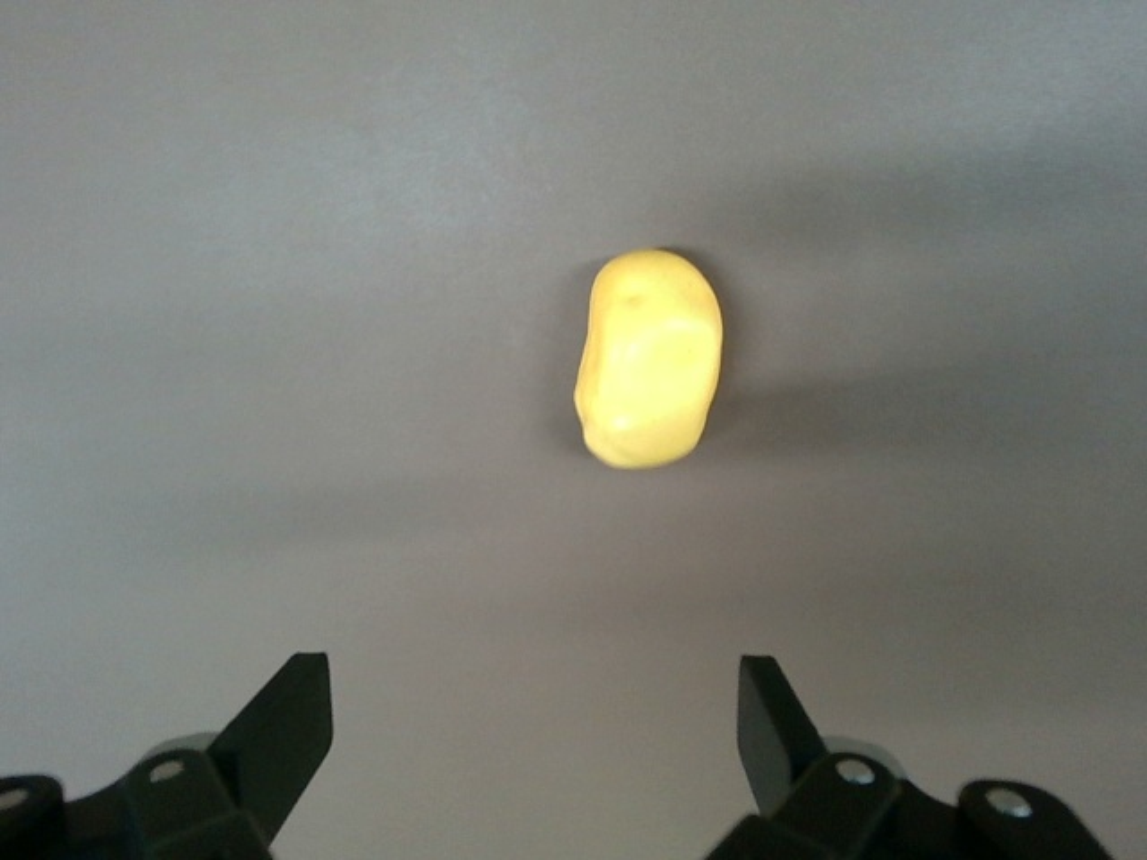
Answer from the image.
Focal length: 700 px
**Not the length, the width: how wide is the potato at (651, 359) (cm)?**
5.4 cm.

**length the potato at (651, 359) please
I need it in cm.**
8.8 cm.

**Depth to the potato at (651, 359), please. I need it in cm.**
26.3 cm.

